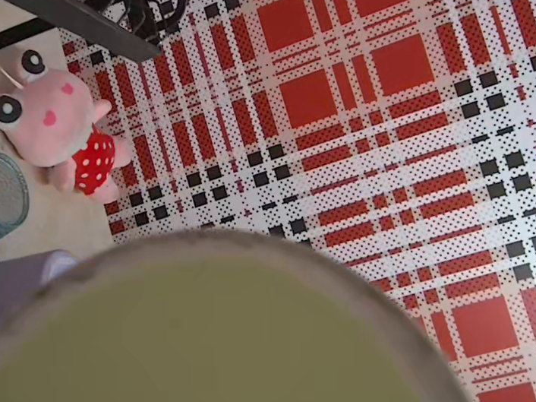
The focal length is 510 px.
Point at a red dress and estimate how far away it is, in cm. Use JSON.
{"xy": [98, 154], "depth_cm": 65.9}
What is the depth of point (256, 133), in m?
0.78
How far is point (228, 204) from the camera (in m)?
0.79
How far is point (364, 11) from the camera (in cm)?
74.4
